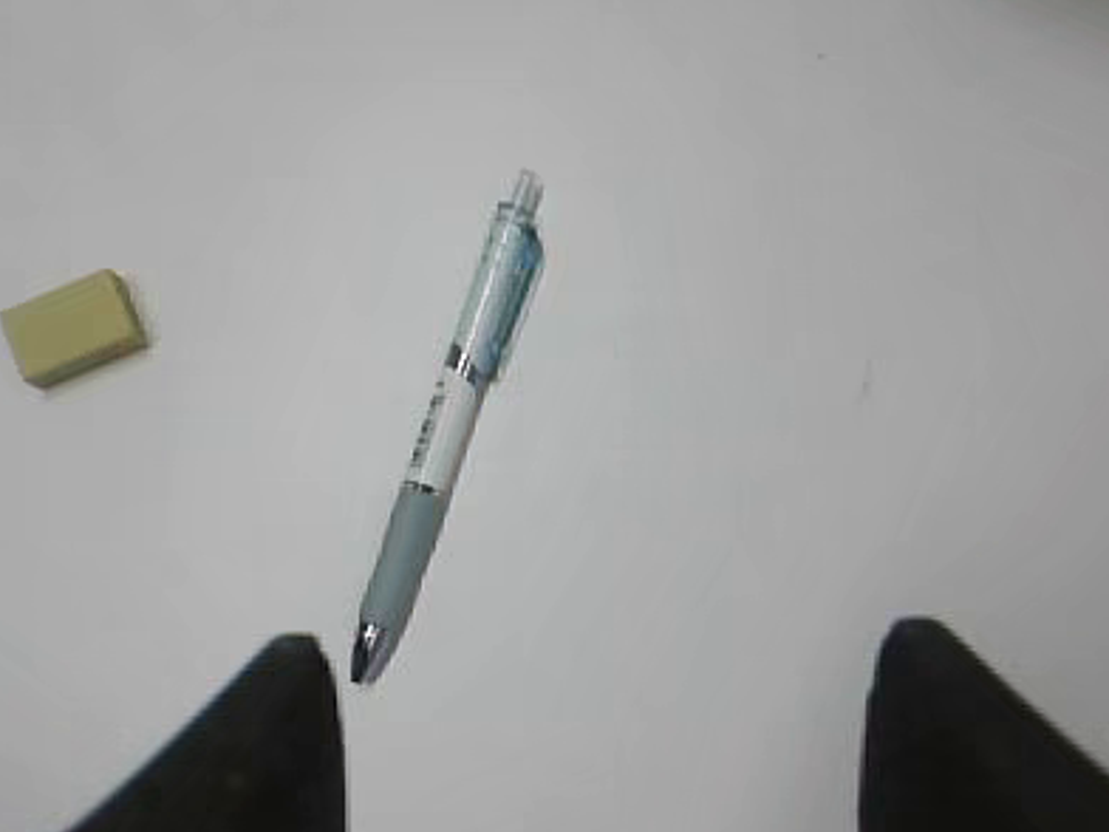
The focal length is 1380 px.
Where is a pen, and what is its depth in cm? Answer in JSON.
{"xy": [510, 267], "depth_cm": 37.9}
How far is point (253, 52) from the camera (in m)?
0.397
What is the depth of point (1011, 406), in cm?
38.1
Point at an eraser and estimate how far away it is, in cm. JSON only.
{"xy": [77, 326], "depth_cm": 37.5}
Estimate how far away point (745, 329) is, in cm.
38.4
